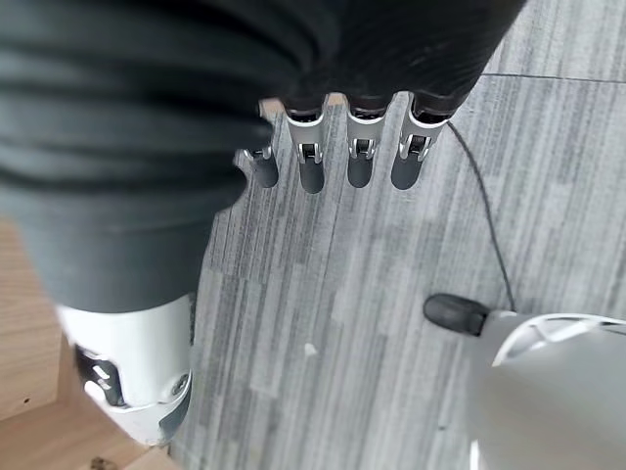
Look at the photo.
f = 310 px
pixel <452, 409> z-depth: 23.2 in
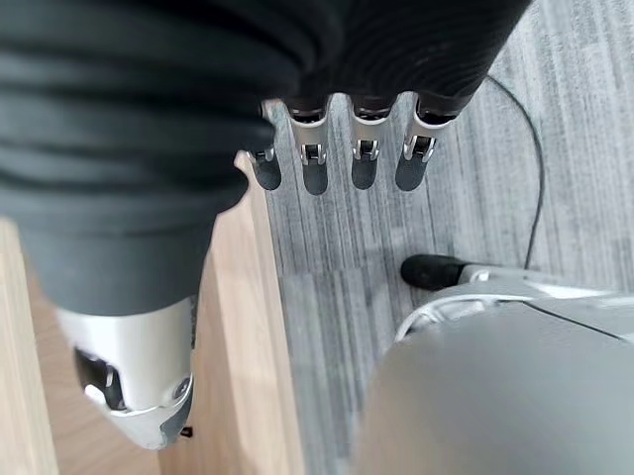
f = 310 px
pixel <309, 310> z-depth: 26.8 in
